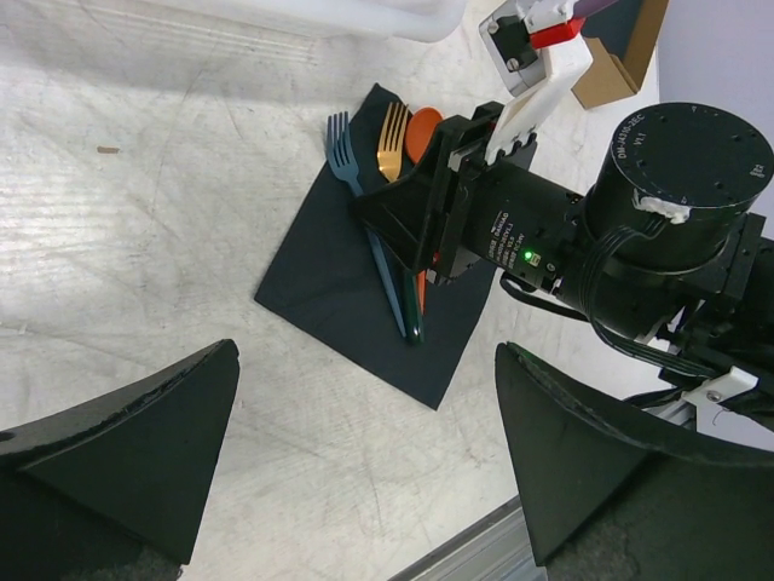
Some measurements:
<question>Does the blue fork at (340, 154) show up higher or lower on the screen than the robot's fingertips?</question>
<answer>higher</answer>
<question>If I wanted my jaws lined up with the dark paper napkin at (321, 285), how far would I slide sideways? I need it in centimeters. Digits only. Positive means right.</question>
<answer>-4.3</answer>
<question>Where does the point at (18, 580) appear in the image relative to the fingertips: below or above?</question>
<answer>below</answer>
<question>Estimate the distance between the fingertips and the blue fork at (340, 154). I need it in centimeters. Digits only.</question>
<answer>23.7</answer>
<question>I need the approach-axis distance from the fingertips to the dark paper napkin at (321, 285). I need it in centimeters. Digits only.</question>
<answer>14.3</answer>
